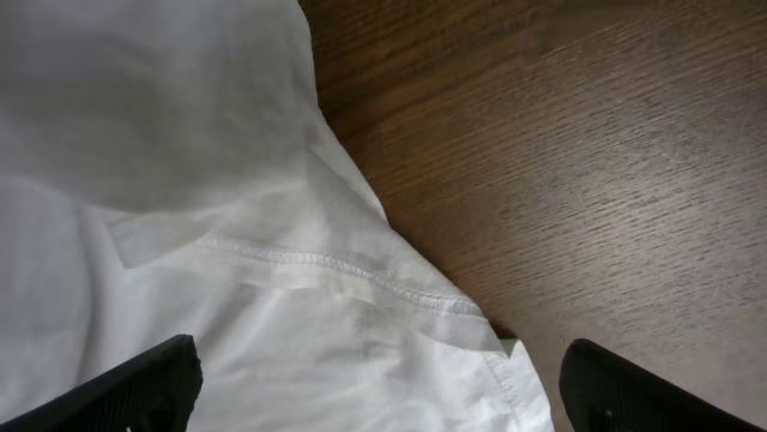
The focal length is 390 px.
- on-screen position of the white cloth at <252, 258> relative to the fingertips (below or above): above
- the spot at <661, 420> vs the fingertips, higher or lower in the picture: lower
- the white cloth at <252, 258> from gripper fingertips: 0.096 m
